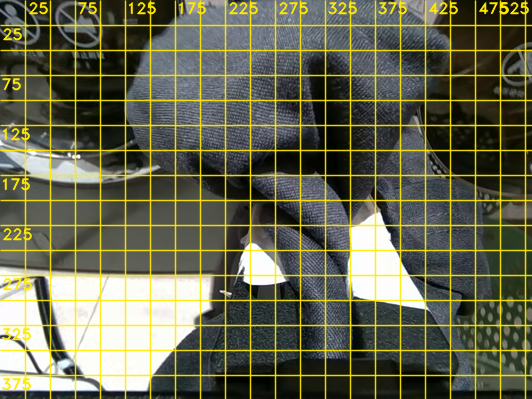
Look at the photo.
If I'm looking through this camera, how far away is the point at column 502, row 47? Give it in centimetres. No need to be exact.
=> 41 cm.
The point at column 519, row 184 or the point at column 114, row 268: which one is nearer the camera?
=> The point at column 519, row 184.
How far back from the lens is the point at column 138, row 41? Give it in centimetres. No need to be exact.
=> 46 cm.
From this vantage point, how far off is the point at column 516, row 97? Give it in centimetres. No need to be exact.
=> 45 cm.
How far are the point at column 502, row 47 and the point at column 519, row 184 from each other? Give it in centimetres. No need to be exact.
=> 24 cm.
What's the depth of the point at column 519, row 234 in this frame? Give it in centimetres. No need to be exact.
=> 57 cm.
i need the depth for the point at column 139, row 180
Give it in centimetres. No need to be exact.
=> 62 cm.
